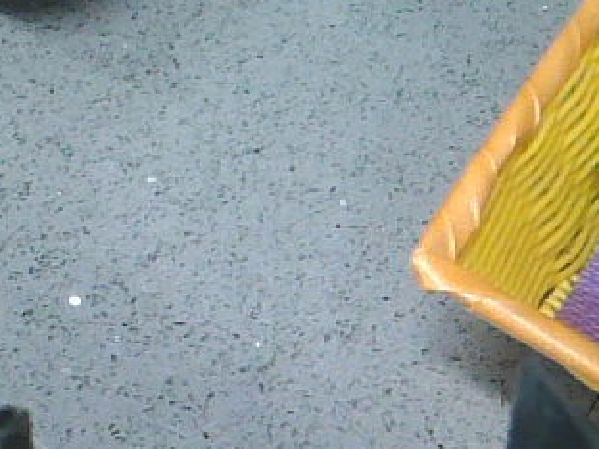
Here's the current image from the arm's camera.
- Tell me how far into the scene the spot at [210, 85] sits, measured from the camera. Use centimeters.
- 42.1 cm
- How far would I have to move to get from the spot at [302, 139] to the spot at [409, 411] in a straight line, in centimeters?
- 12.9 cm
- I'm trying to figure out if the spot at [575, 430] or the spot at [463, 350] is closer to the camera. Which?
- The spot at [575, 430]
